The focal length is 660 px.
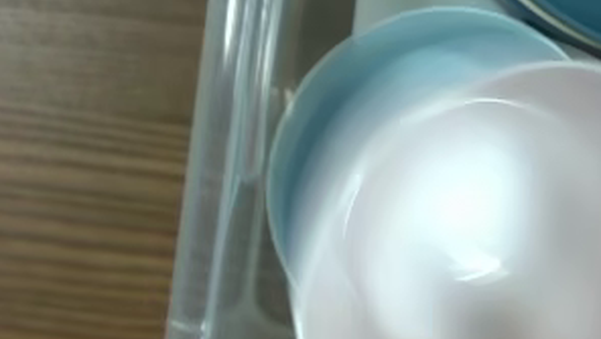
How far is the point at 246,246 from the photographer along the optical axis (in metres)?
0.28

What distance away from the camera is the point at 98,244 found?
27.7 cm

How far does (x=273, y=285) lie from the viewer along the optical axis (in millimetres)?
283

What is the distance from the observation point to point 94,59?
265 millimetres

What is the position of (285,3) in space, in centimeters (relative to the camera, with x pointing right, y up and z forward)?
(-0.5, 6.6, 26.4)

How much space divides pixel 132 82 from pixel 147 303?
9.0cm

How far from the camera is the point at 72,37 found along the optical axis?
0.863 ft

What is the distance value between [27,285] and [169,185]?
0.07 m

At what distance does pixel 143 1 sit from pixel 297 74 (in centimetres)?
6.4

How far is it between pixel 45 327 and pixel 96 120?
3.39 inches

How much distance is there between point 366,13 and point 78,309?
0.544ft

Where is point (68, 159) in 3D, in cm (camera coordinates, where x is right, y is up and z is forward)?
(-8.8, 0.4, 27.1)

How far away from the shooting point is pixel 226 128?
27.1 centimetres

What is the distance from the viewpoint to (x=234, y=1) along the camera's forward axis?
10.35 inches

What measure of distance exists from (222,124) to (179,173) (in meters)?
0.03

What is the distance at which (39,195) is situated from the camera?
0.27 m

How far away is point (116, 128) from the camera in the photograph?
26.9 centimetres

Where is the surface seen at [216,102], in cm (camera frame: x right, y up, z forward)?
(-3.2, 2.7, 26.9)
